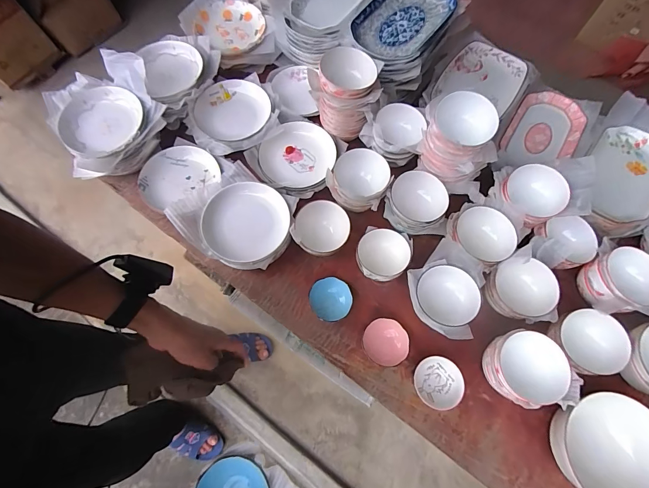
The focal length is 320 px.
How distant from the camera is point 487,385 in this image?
678 mm

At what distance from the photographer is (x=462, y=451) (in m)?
0.64

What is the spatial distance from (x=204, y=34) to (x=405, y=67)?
1.937ft

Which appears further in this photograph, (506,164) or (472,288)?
(506,164)

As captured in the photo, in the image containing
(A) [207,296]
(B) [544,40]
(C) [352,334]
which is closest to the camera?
(C) [352,334]

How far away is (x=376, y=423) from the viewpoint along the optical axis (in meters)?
1.09

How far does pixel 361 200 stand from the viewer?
729mm

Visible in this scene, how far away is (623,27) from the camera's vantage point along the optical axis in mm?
1550

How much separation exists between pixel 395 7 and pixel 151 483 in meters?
1.58

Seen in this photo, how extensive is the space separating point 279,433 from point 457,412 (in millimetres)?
645

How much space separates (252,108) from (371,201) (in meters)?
0.46

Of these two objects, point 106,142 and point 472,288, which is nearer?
point 472,288

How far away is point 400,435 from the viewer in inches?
42.45

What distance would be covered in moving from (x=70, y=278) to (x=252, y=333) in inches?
33.74

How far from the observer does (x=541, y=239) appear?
2.231ft

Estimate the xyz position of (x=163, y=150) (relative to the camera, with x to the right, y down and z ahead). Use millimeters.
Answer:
(-416, -242, 840)

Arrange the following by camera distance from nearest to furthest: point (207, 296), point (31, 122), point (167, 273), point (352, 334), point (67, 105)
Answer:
point (167, 273)
point (352, 334)
point (67, 105)
point (207, 296)
point (31, 122)

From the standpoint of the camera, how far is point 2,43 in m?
1.40

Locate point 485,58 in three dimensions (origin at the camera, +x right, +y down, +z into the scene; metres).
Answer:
(0.457, -0.526, 0.922)

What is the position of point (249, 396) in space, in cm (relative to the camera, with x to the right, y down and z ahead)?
(-25.3, 51.4, 109.9)

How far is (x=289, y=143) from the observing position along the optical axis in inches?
34.21

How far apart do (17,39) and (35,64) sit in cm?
10.3

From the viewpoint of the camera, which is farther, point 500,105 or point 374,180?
point 500,105
